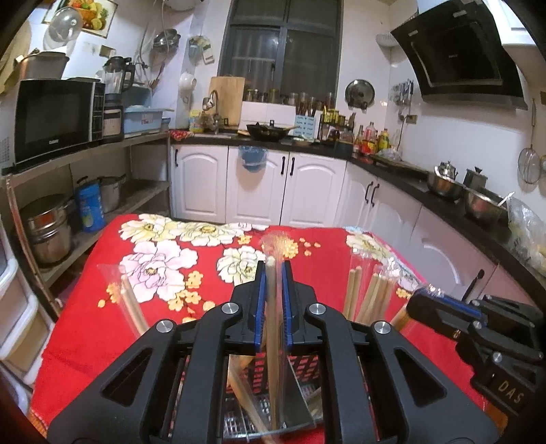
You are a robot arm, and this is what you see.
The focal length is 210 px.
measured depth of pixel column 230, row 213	152.9 cm
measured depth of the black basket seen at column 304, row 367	17.6 cm
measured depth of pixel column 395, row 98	145.1 cm
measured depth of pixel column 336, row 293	36.0 cm
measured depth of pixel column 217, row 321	6.9 cm
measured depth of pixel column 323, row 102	169.5 cm
